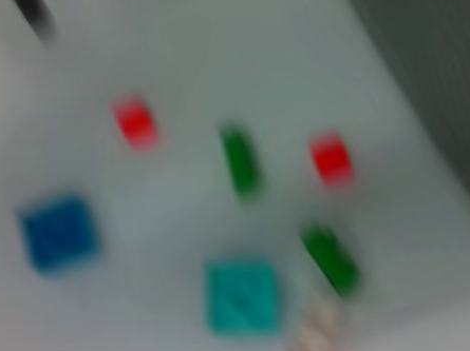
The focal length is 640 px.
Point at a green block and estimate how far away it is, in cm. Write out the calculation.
Location: (327, 252)
Edge pixels: (309, 225), (355, 291)
Size in pixels = sqrt((355 - 309)**2 + (291 - 225)**2) = 80 px
Actual size ~ 3.7 cm
Depth = focal length * actual size / size in pixels = 640 * 3.7 / 80 = 29.6 cm
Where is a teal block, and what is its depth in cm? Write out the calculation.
Location: (243, 294)
Edge pixels: (242, 258), (242, 333)
Size in pixels = 333 - 258 = 75 px
Actual size ~ 3.5 cm
Depth = focal length * actual size / size in pixels = 640 * 3.5 / 75 = 29.9 cm
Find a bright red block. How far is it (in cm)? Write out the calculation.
Location: (333, 166)
Edge pixels: (323, 134), (339, 181)
Size in pixels = sqrt((339 - 323)**2 + (181 - 134)**2) = 50 px
Actual size ~ 2.5 cm
Depth = focal length * actual size / size in pixels = 640 * 2.5 / 50 = 32.0 cm
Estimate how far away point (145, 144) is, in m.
0.333
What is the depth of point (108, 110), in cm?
34.1
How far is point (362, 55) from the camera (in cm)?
33.2
